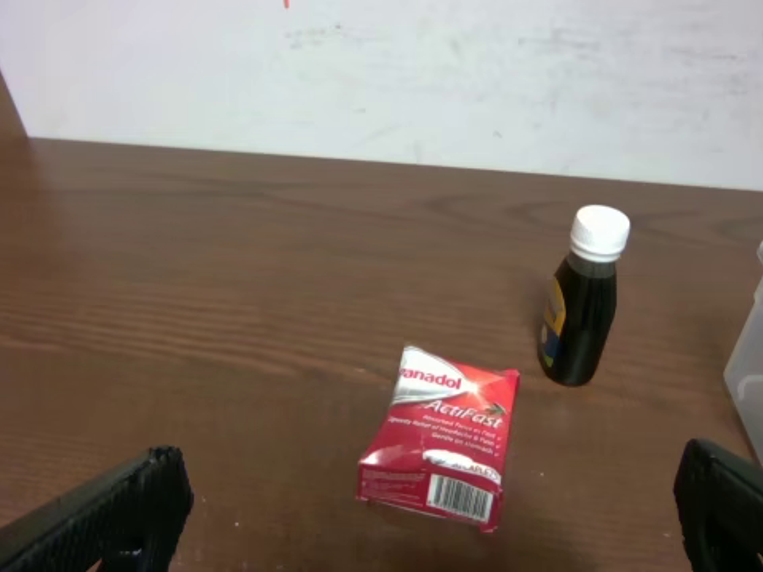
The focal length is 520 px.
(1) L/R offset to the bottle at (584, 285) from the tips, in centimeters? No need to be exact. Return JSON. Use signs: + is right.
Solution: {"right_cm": 9}
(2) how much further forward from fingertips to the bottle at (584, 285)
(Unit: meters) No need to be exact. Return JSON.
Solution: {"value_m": 0.19}
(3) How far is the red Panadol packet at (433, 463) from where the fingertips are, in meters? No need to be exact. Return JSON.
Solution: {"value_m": 0.15}
